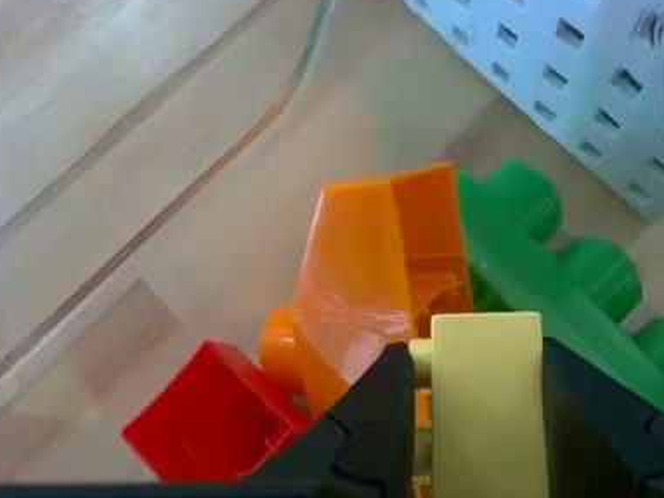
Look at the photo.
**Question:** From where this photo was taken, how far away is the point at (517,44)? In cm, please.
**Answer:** 16.2 cm.

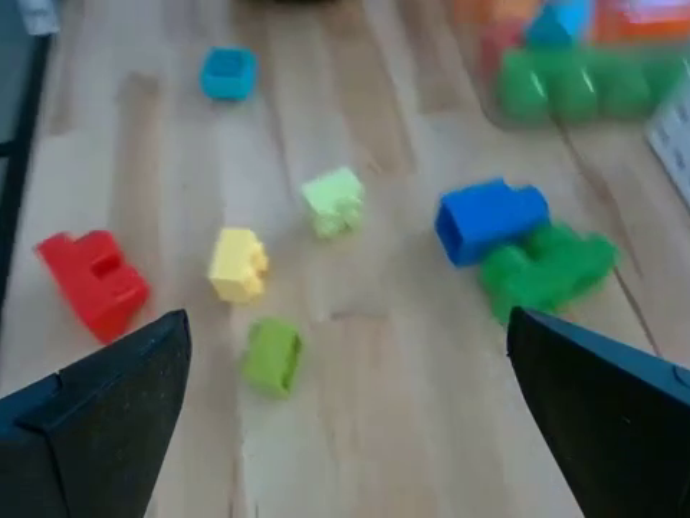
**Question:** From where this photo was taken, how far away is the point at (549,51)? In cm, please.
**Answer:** 31.4 cm.

